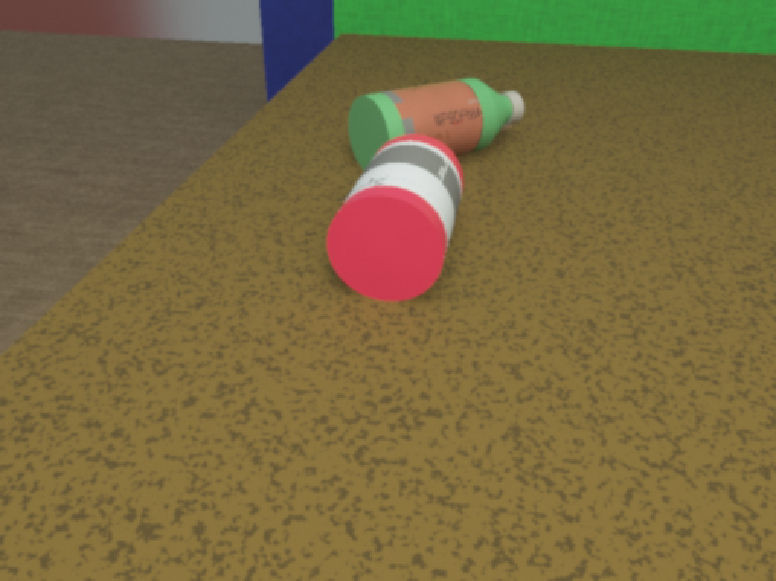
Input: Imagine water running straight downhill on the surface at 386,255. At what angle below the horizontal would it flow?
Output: 90°
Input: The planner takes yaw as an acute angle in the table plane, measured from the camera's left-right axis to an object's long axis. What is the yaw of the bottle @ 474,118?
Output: 34°
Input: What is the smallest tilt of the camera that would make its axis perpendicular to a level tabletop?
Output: 57°
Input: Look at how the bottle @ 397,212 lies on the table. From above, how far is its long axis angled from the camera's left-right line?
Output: 78°
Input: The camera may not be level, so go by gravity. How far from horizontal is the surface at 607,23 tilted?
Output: 90°
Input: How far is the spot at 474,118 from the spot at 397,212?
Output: 23.4 cm
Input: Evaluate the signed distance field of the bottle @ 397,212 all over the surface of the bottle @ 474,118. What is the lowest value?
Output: 2.6 cm
